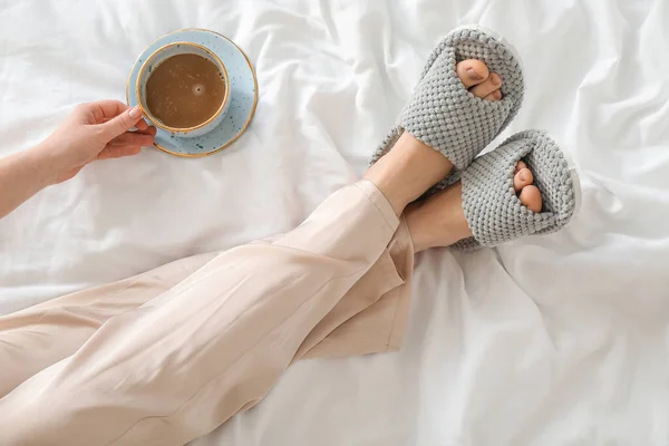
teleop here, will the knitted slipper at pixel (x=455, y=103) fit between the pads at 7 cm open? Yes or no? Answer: No
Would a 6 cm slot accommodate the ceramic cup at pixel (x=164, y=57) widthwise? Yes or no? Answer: No
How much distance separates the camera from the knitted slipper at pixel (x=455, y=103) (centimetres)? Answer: 93.2
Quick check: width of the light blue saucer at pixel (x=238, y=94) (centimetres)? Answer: 15.2
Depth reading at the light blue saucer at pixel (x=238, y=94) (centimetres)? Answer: 101.6
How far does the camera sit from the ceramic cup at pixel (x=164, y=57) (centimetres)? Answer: 98.0
